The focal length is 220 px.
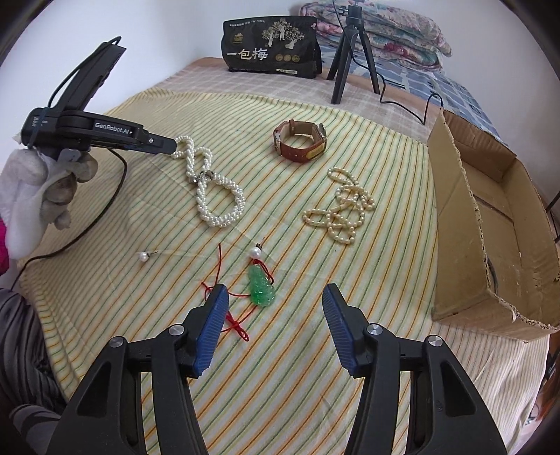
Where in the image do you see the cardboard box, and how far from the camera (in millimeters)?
(455,224), 122 millimeters

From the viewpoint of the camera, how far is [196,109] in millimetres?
292

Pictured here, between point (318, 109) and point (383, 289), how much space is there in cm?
25.0

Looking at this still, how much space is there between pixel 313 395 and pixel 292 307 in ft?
0.20

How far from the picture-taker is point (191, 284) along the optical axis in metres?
0.14

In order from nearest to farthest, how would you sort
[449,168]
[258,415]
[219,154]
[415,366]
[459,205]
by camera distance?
[415,366]
[258,415]
[459,205]
[449,168]
[219,154]

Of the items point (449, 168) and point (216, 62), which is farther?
point (216, 62)

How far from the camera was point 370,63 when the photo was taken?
27.6 centimetres

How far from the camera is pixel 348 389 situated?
10.3 cm

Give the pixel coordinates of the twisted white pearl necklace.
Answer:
[210, 186]

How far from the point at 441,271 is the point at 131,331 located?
0.24m

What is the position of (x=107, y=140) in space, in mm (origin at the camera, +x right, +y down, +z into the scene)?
(-141, -78, 128)

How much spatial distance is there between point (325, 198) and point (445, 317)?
138mm

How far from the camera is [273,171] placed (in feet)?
0.66

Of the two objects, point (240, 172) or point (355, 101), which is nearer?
point (240, 172)

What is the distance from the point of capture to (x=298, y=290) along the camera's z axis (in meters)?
0.14

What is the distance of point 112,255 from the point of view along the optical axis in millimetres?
161

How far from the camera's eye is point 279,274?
0.15 meters

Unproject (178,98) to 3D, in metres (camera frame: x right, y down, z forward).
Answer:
(-0.187, -0.259, 0.326)
